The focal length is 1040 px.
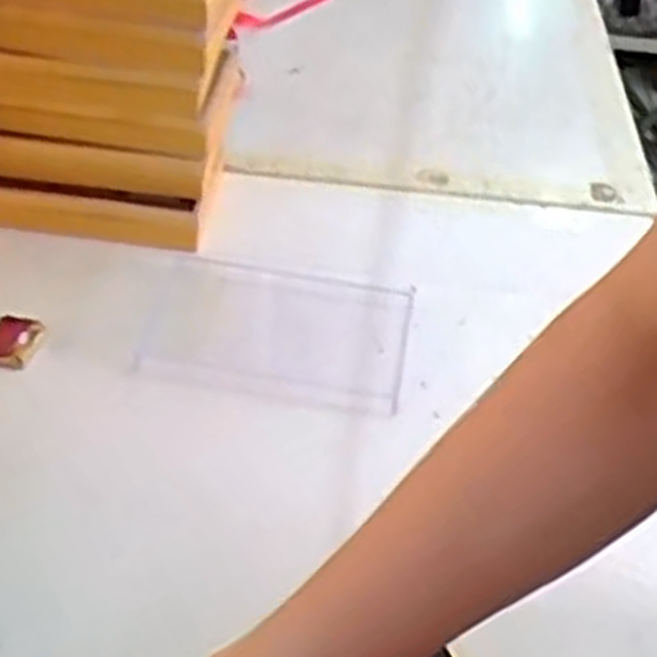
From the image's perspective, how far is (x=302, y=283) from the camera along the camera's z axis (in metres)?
0.74

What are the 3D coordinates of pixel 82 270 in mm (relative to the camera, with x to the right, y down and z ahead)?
(-176, -42, 741)

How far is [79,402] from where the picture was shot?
2.129 feet

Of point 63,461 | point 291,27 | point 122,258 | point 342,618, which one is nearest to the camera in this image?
point 342,618

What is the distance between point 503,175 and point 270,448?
1.180ft

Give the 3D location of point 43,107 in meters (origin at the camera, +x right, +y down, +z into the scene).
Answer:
(-0.199, -0.154, 0.719)

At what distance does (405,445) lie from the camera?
0.66 metres

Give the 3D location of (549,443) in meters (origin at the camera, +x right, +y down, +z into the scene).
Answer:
(0.079, 0.041, 0.375)

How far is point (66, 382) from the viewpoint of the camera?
65.9 centimetres

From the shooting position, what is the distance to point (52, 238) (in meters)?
0.76

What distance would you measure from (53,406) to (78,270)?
133mm

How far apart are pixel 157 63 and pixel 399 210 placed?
9.02 inches

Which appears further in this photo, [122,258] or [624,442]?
[122,258]

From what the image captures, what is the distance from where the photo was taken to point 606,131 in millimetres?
934

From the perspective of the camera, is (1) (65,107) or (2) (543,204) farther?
(2) (543,204)

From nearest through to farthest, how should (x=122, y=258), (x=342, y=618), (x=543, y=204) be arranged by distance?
1. (x=342, y=618)
2. (x=122, y=258)
3. (x=543, y=204)

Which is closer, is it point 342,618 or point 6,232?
point 342,618

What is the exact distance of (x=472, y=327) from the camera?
0.73m

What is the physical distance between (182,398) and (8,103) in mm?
247

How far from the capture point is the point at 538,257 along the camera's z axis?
0.79 m

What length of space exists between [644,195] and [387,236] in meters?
0.24

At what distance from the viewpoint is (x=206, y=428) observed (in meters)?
0.65
